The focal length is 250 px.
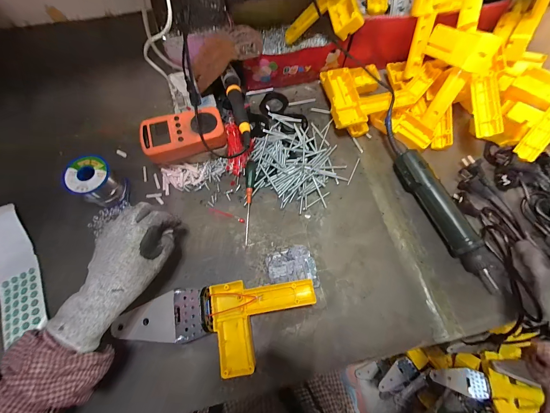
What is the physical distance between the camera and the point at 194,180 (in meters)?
0.430

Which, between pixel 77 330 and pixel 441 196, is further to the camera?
pixel 441 196

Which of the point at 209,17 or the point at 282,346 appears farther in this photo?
the point at 209,17

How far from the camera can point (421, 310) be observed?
0.371 meters

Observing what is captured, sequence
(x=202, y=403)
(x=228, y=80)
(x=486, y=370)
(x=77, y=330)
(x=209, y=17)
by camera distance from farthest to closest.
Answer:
(x=486, y=370)
(x=209, y=17)
(x=228, y=80)
(x=202, y=403)
(x=77, y=330)

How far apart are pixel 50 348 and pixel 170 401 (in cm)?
16.9

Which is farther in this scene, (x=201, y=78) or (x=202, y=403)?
(x=201, y=78)

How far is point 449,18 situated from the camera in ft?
1.401

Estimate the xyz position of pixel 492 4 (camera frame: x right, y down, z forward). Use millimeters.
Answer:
(404, -374, 465)

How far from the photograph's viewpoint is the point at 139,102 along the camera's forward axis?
0.642 metres

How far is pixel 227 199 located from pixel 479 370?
911 millimetres

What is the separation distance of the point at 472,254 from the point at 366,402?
3.032 feet

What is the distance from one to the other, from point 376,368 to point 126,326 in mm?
1023

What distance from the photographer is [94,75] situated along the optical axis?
0.525m

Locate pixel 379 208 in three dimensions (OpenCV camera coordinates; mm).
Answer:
(178, 4, 427)

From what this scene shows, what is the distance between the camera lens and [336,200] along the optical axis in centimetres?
43.0

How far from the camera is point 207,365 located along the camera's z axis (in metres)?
0.345

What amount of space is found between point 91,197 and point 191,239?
175 millimetres

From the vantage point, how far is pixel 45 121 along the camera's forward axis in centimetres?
61.2

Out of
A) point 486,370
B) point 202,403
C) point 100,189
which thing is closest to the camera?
point 202,403

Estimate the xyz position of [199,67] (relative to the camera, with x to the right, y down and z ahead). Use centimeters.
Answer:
(-13.6, -25.1, 45.1)

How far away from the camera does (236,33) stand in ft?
1.436

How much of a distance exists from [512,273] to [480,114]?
259 mm
